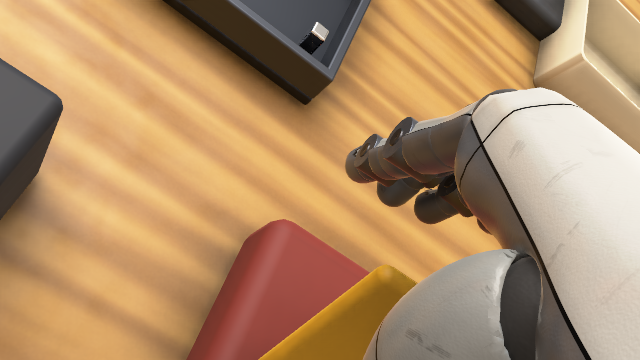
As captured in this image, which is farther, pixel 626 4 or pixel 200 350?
pixel 626 4

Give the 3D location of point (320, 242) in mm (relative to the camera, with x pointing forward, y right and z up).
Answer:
(320, 0, -35)

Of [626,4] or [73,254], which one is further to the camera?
[626,4]

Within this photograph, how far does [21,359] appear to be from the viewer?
26.6 centimetres

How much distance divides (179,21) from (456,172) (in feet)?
0.981

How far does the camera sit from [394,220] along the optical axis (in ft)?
1.377

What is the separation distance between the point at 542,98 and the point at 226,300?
8.26 inches

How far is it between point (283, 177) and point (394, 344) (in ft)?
0.916

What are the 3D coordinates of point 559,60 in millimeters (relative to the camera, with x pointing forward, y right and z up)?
(563, 235, 117)

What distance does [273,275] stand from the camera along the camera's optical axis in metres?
0.294

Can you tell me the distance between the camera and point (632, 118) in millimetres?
570

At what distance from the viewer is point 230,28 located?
37.7 cm

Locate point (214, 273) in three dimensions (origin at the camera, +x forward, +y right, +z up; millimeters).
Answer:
(331, -61, -54)

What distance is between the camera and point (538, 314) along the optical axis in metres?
0.089

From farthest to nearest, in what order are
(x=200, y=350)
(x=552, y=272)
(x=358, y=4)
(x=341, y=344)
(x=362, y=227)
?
1. (x=358, y=4)
2. (x=362, y=227)
3. (x=200, y=350)
4. (x=341, y=344)
5. (x=552, y=272)

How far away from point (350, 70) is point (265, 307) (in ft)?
0.752

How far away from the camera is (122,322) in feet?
0.968

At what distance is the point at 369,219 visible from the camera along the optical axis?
0.407 meters

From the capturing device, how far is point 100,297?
0.294 meters

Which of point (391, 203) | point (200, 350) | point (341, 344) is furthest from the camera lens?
point (200, 350)

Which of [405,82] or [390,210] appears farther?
[405,82]

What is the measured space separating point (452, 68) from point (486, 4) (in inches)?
4.67

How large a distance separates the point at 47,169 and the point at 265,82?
0.518 feet
